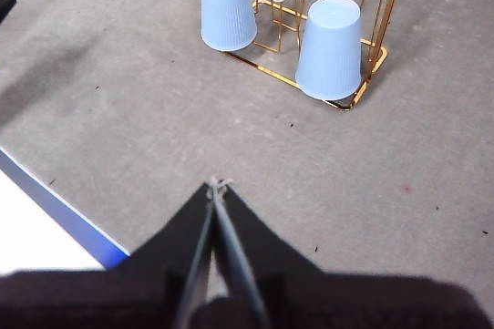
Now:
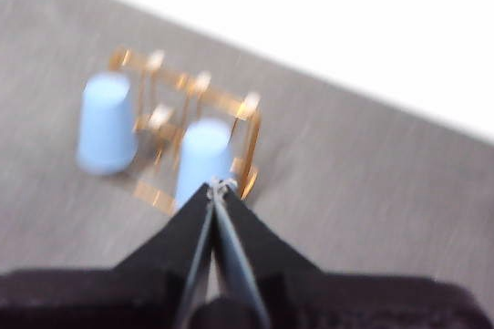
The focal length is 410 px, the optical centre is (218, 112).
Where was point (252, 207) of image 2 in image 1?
[382, 84]
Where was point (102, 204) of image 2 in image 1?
[228, 83]
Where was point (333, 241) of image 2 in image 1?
[477, 117]
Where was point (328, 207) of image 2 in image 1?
[474, 82]
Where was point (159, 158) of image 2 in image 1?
[280, 36]
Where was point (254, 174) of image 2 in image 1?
[386, 49]
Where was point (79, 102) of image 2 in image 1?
out of view
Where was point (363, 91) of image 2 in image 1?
out of view
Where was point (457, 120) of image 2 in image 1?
out of view
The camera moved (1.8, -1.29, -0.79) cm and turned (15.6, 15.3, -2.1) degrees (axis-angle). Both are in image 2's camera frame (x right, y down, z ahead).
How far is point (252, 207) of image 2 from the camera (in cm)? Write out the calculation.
Match in image 1: (382, 84)
Lens distortion: small
Without the rotation = (382, 84) rotated by (-15.6, -15.3, 2.1) degrees = (265, 199)
Parallax in x = 265 - 252 = 13 px
Pixels from centre = 265 - 218 = 47 px
Depth = (focal length * move right - pixels from centre * move ahead) / parallax = (410 * 1.8 - 47 * (-0.79)) / 13 = (738 - (-37.13)) / 13 = 775.13 / 13 = 59.6 cm
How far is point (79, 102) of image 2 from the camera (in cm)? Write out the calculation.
Match in image 1: out of view, so can't triangulate
Estimated depth ≈ 72.9 cm
